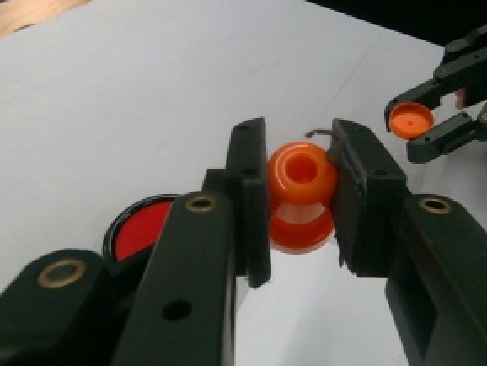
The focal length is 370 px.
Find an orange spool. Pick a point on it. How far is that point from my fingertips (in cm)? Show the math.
Where the fingertips would meet: at (289, 169), depth ≈ 10.8 cm
Orange spool: at (300, 171), depth ≈ 10.3 cm
Ahead = object depth - fingertip depth = 10.3 - 10.8 = -0.5 cm
Right of the fingertips ≈ 0.3 cm
Down from the fingertips ≈ 0.1 cm
Total distance = √(ahead² + right² + down²) = √((-0.5)² + 0.3² + 0.1²) = 0.6 cm
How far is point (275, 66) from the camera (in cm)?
36.6
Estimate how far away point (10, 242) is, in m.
0.21
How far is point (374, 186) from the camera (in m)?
0.08
